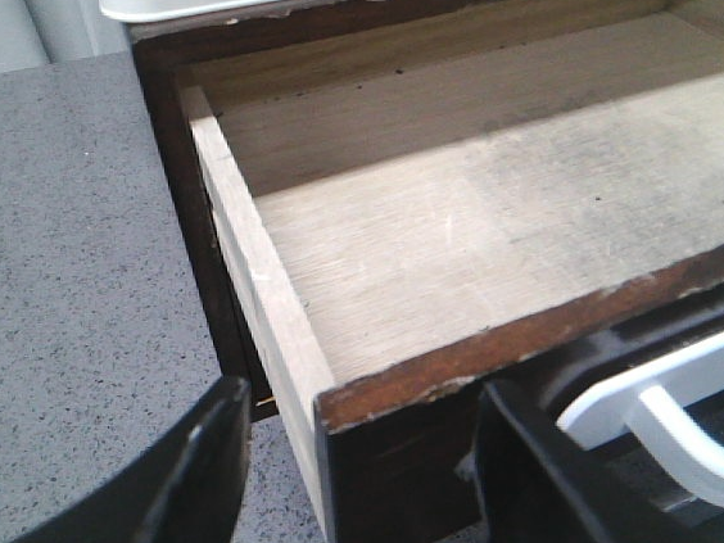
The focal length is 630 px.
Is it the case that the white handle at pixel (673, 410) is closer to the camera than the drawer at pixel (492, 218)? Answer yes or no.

Yes

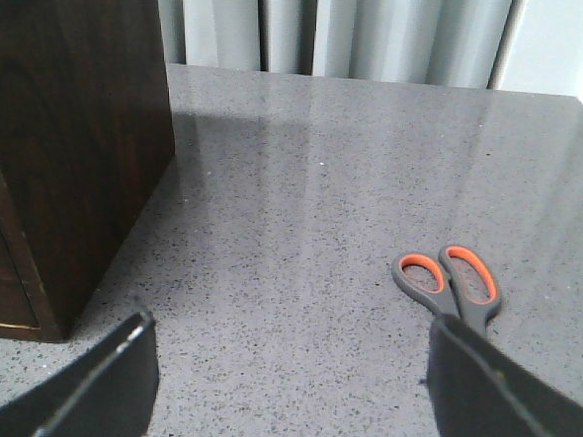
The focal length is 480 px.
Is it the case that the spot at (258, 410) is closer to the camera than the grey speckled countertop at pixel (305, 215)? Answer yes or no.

Yes

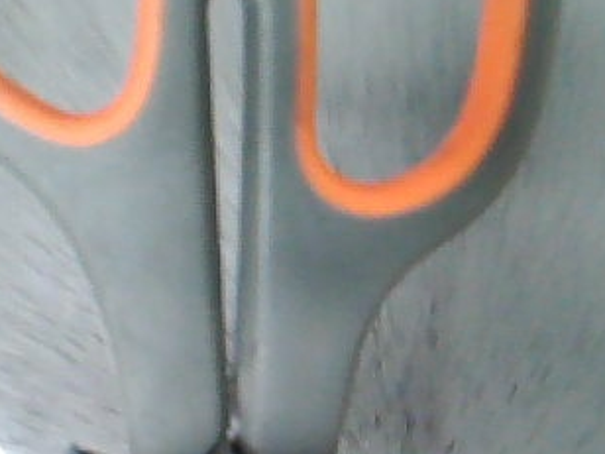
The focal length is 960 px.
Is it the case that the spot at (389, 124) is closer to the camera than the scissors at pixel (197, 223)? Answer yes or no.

No

